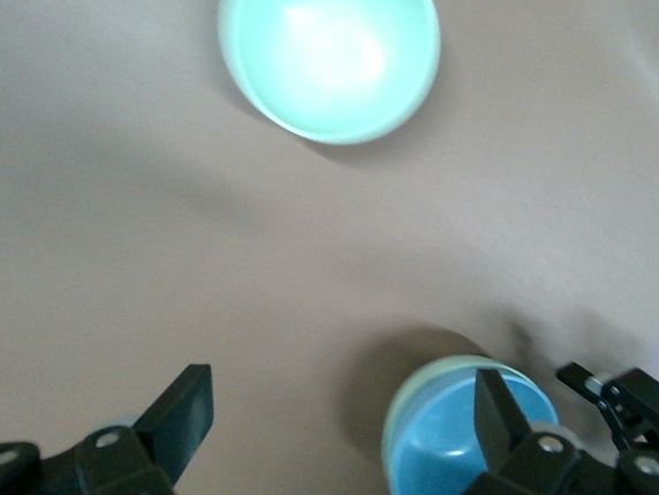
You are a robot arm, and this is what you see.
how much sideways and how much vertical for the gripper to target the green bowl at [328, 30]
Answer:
2.2 centimeters to the left, then 18.9 centimeters up.
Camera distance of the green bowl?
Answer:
About 32.8 centimeters.
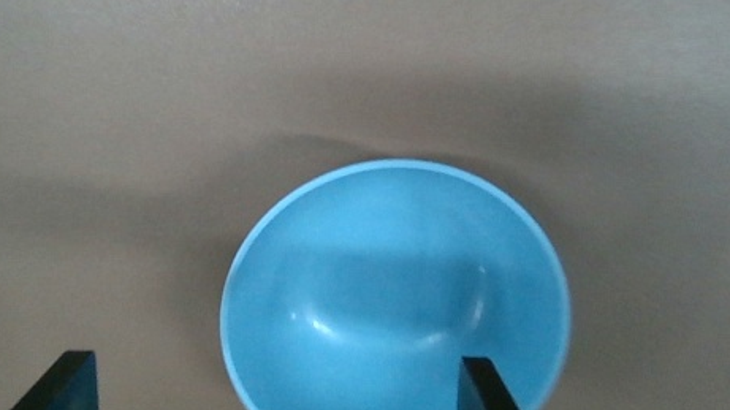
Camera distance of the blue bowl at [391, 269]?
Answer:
About 28.6 centimeters.
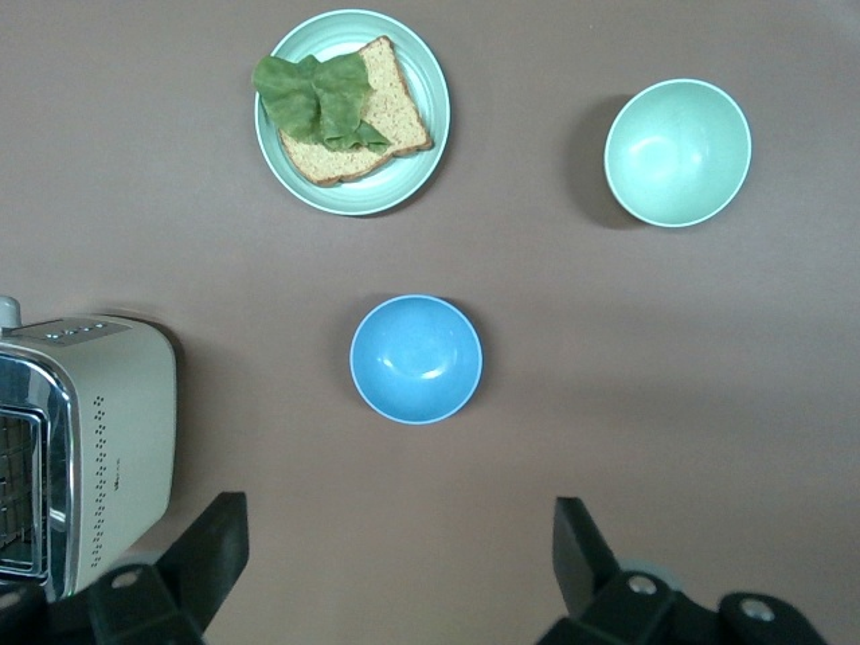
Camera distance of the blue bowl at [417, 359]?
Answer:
About 58.2 centimeters.
